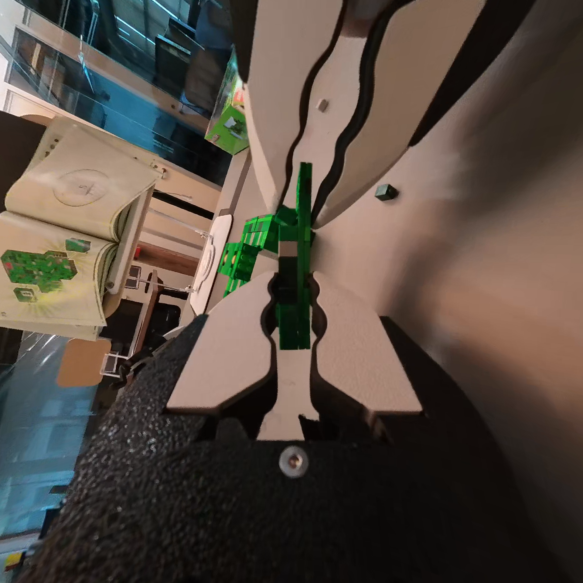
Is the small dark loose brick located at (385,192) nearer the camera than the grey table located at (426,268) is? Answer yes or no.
No

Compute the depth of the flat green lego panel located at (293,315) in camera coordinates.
Roughly 5.0 inches

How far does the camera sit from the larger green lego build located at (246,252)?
Roughly 8.4 inches

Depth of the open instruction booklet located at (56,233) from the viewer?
Roughly 15.8 inches

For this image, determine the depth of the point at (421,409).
Roughly 2.5 inches

